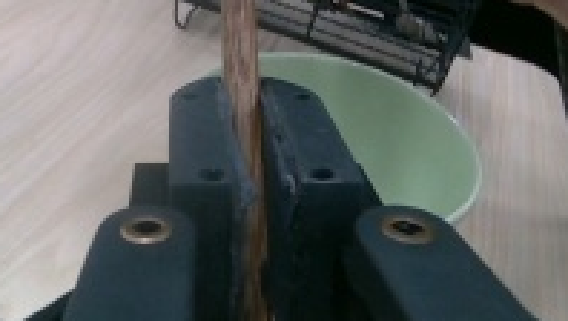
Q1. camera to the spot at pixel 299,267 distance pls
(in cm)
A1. 8.3 centimeters

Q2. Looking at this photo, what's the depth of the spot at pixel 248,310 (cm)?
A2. 8.6 centimeters

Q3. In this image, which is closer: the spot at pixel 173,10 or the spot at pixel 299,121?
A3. the spot at pixel 299,121

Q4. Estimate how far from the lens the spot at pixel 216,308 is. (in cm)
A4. 8.2 centimeters

